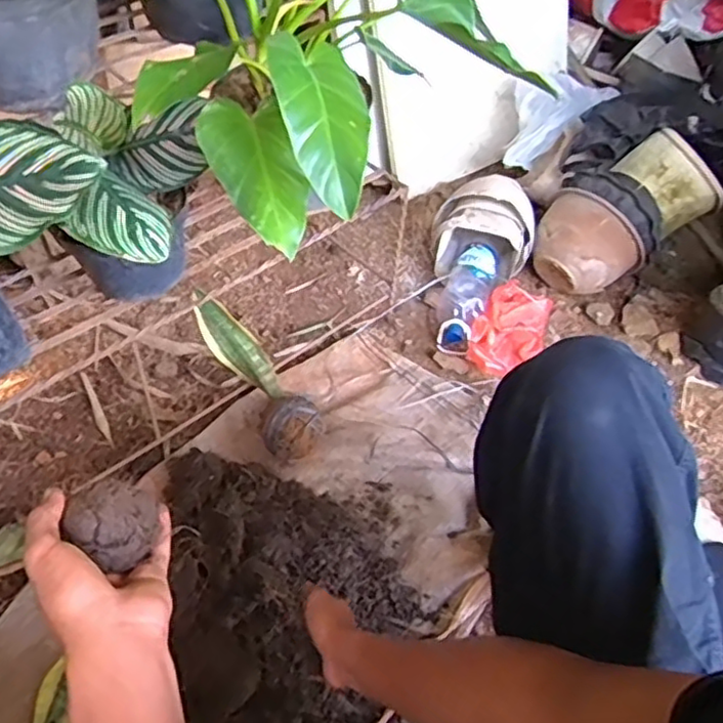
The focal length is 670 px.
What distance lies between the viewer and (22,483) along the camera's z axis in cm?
102.2

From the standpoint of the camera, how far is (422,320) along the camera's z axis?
1.306m

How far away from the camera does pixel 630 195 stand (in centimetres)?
124.8

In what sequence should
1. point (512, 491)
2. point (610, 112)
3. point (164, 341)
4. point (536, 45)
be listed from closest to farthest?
1. point (512, 491)
2. point (164, 341)
3. point (610, 112)
4. point (536, 45)

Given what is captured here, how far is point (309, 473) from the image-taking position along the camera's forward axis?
1.043 metres

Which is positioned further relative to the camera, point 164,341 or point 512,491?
point 164,341

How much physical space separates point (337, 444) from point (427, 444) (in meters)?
0.144

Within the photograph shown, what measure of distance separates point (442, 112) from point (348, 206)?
96.7cm

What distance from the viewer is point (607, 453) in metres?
0.487

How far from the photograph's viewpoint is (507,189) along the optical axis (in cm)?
128.0

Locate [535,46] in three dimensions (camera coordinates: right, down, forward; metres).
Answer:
(0.413, -0.749, 1.596)

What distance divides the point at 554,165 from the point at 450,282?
1.186ft

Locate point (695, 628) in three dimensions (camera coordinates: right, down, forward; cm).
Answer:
(24.1, 19.2, 48.4)

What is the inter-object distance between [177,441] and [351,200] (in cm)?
57.2

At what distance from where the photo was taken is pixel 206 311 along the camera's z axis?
3.457ft

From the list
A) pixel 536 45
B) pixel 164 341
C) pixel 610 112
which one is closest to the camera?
pixel 164 341

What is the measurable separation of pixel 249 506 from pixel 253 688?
0.826 ft

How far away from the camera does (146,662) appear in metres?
0.370

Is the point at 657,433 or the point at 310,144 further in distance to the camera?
the point at 310,144

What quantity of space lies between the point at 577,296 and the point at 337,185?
0.829 m

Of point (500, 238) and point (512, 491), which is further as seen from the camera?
point (500, 238)

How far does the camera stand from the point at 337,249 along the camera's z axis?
4.678ft

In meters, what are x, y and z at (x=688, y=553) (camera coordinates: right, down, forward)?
(0.233, 0.136, 0.477)
